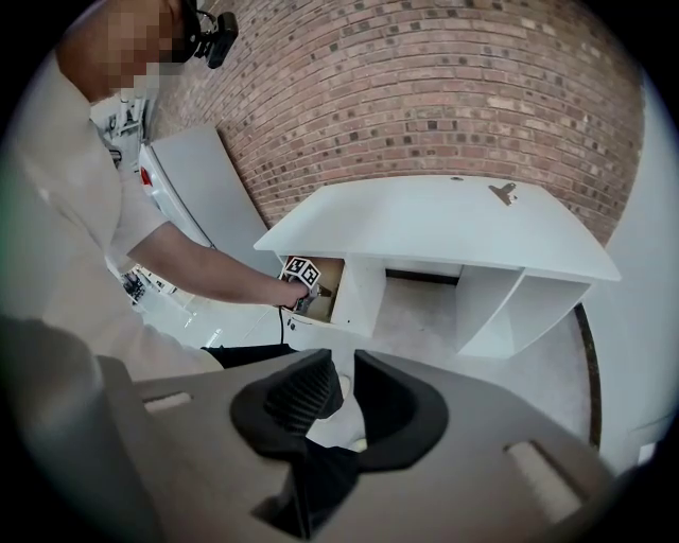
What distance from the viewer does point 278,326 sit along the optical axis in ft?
3.989

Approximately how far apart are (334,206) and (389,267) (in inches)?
28.12

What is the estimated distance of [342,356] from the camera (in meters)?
0.924

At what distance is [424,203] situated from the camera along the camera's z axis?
477mm

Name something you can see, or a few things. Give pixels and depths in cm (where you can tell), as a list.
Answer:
- pale floor [424, 309]: 98.0 cm
- white bench [447, 217]: 39.2 cm
- brick wall [447, 95]

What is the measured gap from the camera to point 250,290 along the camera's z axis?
0.349 meters

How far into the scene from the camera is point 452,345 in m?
0.767

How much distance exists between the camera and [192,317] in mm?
1611

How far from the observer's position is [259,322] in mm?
1289

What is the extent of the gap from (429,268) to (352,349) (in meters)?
0.745

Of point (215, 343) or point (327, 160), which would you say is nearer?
point (327, 160)

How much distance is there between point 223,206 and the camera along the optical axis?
3.377 ft

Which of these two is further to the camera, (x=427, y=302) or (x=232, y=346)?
(x=232, y=346)

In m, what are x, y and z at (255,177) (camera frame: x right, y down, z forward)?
(-0.690, -0.772, 1.115)

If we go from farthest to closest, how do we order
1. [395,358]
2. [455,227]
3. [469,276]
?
[469,276] > [455,227] > [395,358]

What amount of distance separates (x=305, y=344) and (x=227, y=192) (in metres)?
1.300

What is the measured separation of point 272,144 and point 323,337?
1.357 meters

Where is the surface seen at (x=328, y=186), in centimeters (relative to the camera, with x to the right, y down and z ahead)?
(-6.7, -52.1, 90.6)
